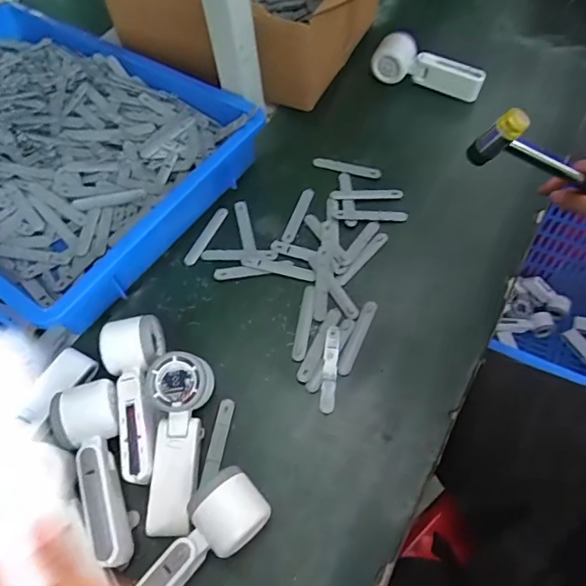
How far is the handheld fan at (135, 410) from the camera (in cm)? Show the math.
Opposite edges: (120, 319), (148, 484)
Physical span ~ 16.9 cm
Apparent span = sqrt((148 - 120)**2 + (484 - 319)**2) = 167 px
Focal length ~ 470 px
Depth = focal length * physical span / apparent span = 470 * 16.9 / 167 = 47.6 cm
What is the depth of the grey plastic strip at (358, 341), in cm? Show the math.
Opposite edges: (372, 301), (340, 375)
Physical span ~ 9.1 cm
Apparent span = sqrt((372 - 340)**2 + (375 - 301)**2) = 81 px
Depth = focal length * physical span / apparent span = 470 * 9.1 / 81 = 52.8 cm
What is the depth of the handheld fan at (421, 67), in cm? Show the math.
Opposite edges: (376, 48), (477, 98)
Physical span ~ 17.6 cm
Apparent span = sqrt((477 - 376)**2 + (98 - 48)**2) = 113 px
Depth = focal length * physical span / apparent span = 470 * 17.6 / 113 = 73.2 cm
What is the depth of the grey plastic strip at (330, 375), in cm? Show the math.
Opposite edges: (333, 326), (326, 414)
Physical span ~ 9.7 cm
Apparent span = sqrt((333 - 326)**2 + (414 - 326)**2) = 88 px
Depth = focal length * physical span / apparent span = 470 * 9.7 / 88 = 51.8 cm
